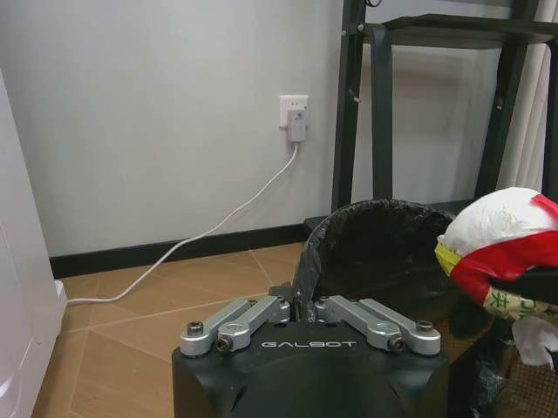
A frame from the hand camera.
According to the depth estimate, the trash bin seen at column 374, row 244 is 26.7 centimetres from the camera.
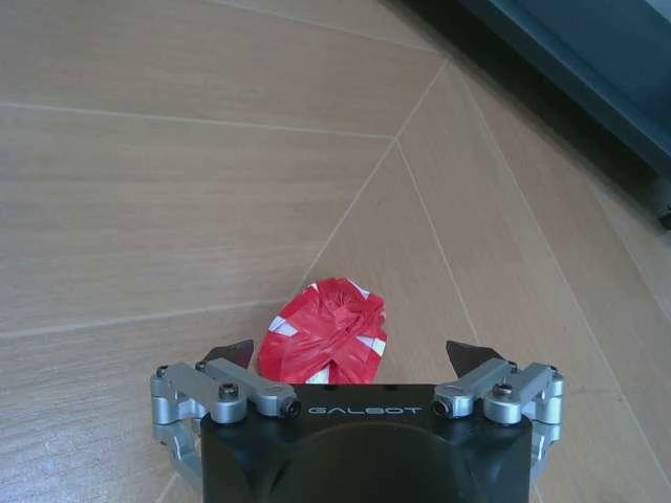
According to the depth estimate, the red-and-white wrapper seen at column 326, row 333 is 22.4 centimetres from the camera.
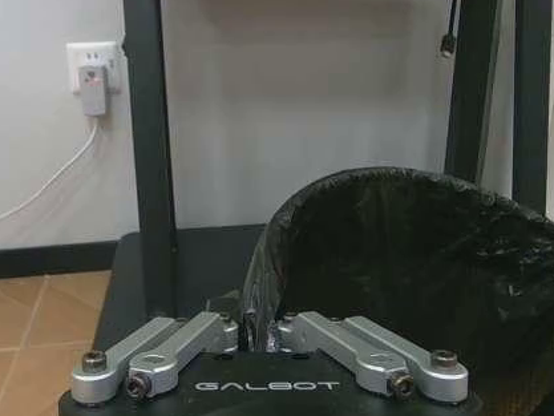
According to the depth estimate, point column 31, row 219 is 95.6 centimetres from the camera.
